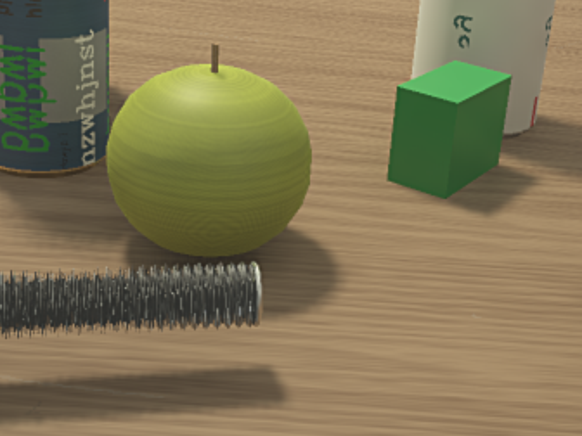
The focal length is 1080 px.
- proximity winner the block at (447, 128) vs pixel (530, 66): the block at (447, 128)
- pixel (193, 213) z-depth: 14.3 inches
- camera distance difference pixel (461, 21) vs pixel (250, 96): 5.2 inches
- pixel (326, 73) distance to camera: 23.9 inches
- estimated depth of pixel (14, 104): 17.1 inches
